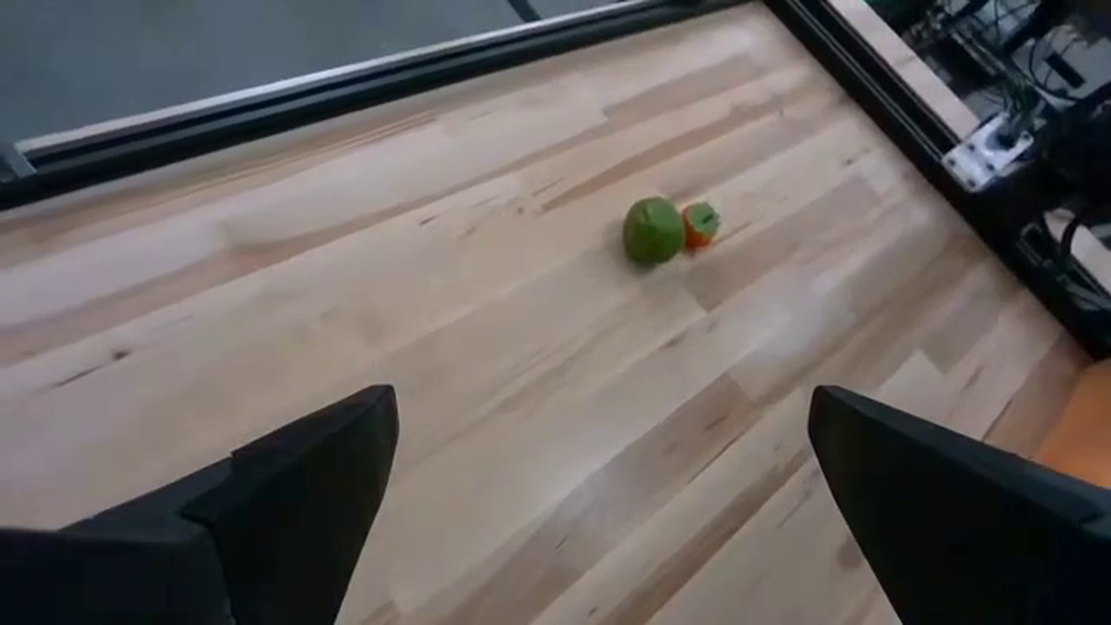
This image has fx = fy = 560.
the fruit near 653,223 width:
0.044 m
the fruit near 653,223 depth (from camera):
0.416 m
